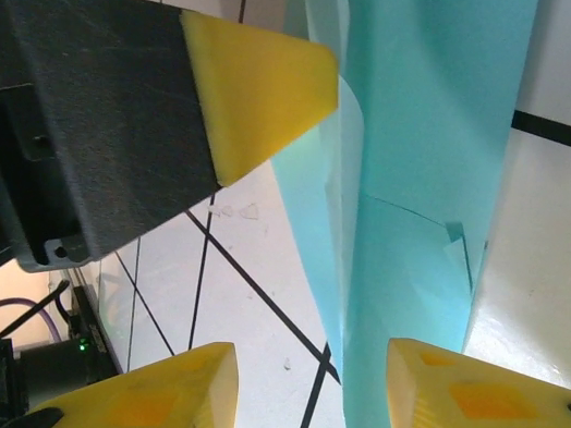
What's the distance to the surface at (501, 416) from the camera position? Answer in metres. 0.07
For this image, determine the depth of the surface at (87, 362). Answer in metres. 0.42
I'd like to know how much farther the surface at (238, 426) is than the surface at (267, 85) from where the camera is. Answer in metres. 0.13
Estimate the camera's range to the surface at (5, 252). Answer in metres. 0.11
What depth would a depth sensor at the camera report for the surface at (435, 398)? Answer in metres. 0.06
